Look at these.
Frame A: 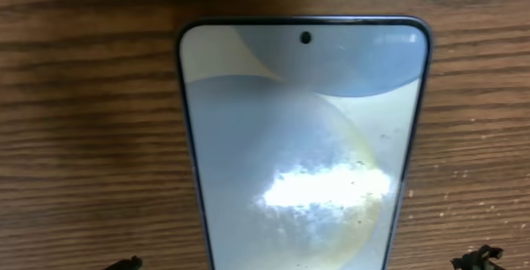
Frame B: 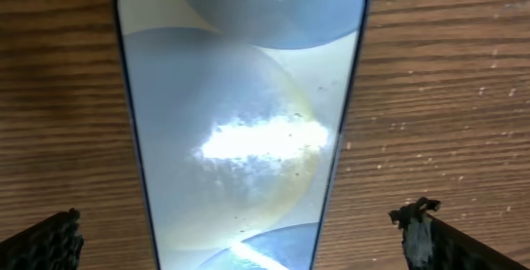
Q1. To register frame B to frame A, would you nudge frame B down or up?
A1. Down

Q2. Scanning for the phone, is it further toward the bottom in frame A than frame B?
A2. Yes

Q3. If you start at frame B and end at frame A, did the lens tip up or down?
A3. Up

